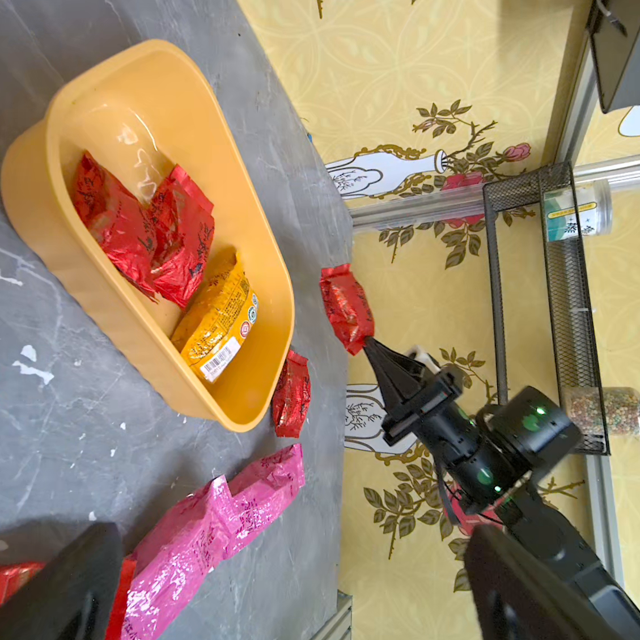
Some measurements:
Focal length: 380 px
Question: For a person facing the camera, which one is on their right, the pink sachet at (214, 522) or the red sachet at (343, 293)?
Answer: The pink sachet

Question: If a sheet were pulled sideways across the picture so it covered the pink sachet at (214, 522) before the red sachet at (343, 293), which side would it come from, right or left?
Answer: Left

Question: In a NumPy image array indexed as img[row, col] with row 0 at the top, is the row index of the pink sachet at (214, 522) larger than that of the red sachet at (343, 293)?
Answer: Yes

